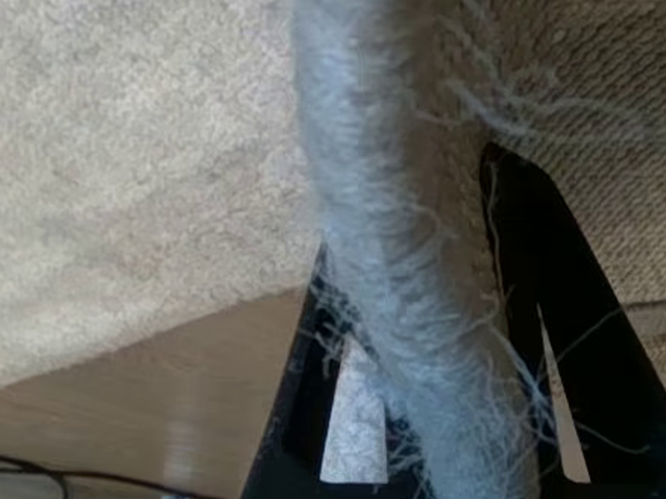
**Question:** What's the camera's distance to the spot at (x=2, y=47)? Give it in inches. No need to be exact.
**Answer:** About 14 in

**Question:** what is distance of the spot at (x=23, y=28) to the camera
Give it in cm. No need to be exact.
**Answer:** About 35 cm

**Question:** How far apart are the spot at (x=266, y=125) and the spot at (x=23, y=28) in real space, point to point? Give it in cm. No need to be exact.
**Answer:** About 10 cm

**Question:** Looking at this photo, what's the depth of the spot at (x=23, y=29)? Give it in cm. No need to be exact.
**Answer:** About 35 cm

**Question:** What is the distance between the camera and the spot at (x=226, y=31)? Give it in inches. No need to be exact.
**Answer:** About 14 in

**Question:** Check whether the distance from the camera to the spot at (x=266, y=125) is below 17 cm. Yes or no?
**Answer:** No

